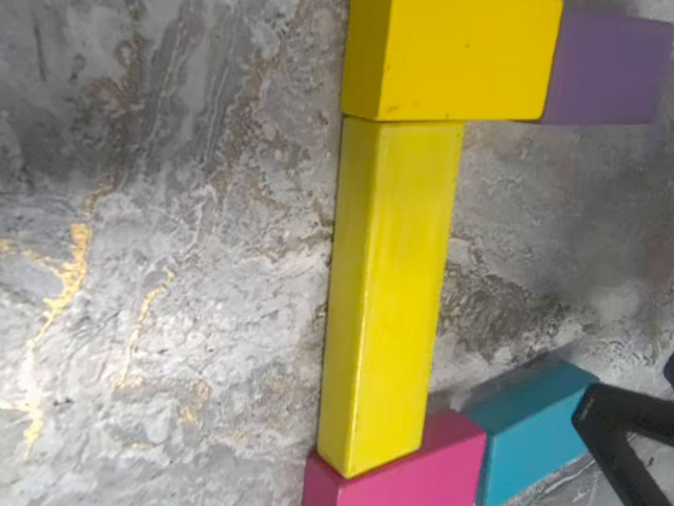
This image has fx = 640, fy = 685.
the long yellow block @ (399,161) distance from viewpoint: 0.15 m
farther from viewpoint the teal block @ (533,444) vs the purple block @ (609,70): The teal block
